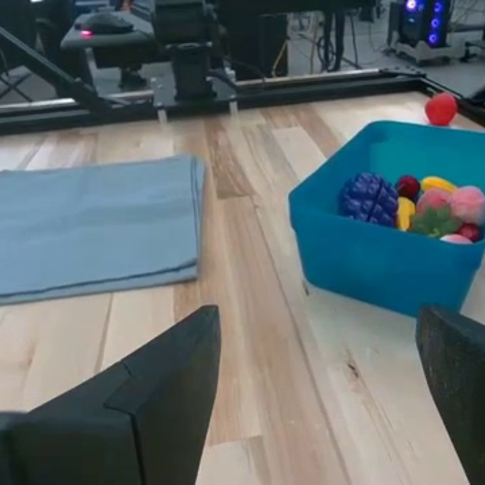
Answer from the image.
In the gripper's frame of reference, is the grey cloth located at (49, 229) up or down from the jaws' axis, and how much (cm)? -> 7.1 centimetres down
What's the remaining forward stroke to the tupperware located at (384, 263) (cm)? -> 15.2 centimetres
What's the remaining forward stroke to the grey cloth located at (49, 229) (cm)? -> 27.7 centimetres
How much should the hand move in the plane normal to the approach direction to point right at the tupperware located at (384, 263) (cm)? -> 5.5 centimetres to the right / 5.0 centimetres down
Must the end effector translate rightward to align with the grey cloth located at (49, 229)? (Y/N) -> N
